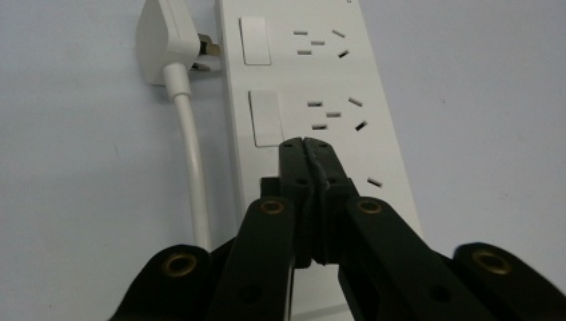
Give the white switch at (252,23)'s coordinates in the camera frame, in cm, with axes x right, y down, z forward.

(-1.5, -7.4, 15.5)

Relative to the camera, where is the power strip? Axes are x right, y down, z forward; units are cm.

(1.2, -3.6, 15.0)

